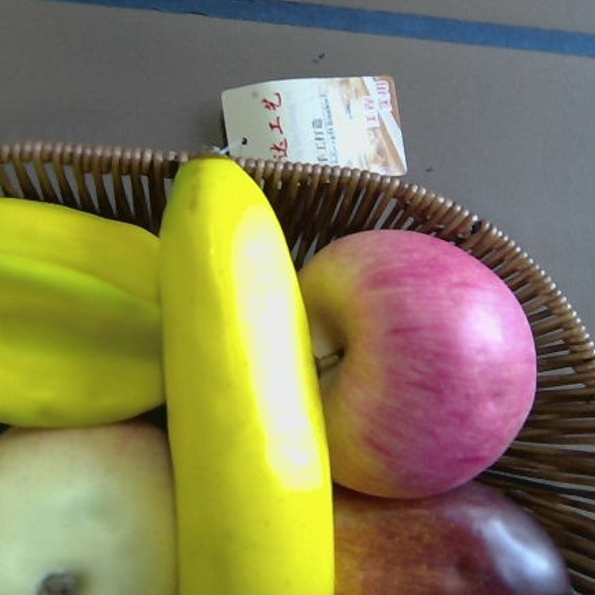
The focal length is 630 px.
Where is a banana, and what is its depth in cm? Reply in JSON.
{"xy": [243, 393], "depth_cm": 15.2}
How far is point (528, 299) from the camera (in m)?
0.22
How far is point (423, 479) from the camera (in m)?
0.18
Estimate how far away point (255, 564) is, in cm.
14.8
